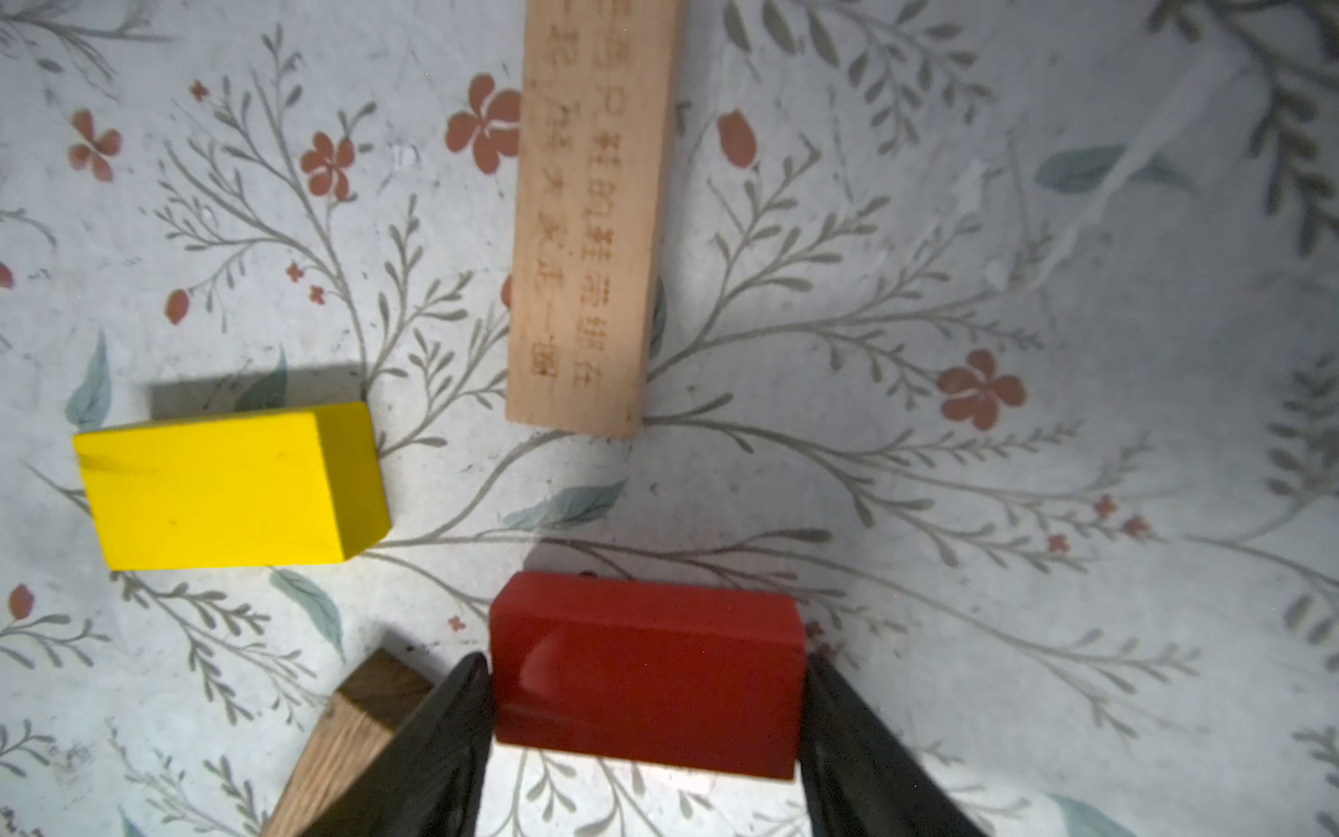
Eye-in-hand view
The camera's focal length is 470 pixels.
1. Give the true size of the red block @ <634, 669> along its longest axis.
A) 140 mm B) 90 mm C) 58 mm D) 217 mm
C
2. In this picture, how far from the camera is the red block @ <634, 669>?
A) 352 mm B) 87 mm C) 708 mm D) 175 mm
B
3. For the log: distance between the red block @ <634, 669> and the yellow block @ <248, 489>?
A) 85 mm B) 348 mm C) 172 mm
A
